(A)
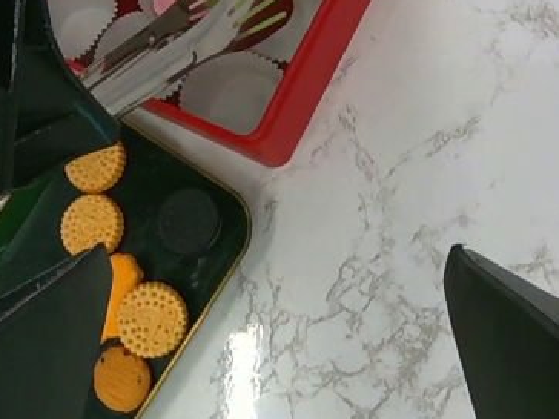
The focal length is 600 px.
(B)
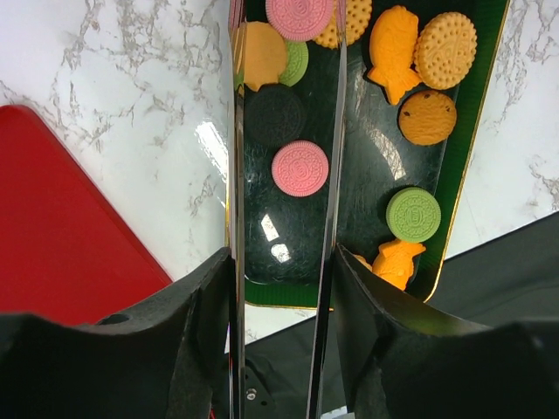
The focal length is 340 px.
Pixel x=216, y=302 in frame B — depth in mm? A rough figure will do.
111 mm
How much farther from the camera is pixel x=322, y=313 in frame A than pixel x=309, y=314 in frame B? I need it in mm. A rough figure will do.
56 mm
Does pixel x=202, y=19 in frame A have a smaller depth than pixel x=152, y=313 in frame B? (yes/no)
no
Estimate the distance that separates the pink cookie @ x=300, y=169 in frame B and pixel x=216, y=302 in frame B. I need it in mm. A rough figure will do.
174 mm
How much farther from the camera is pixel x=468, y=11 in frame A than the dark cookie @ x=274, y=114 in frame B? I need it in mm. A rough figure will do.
148 mm
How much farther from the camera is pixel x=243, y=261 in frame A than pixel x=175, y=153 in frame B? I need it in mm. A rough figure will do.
132 mm
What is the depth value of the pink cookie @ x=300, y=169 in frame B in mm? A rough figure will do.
269 mm
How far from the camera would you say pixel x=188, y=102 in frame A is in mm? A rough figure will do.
413 mm
